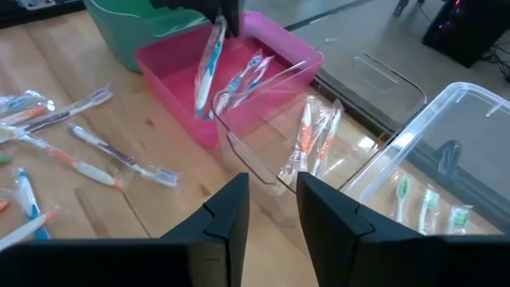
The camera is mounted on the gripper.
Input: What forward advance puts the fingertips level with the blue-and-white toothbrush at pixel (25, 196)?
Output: Approx. 16.1 centimeters.
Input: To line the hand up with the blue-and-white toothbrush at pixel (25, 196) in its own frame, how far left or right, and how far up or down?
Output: Left: 27.6 centimeters; down: 10.9 centimeters.
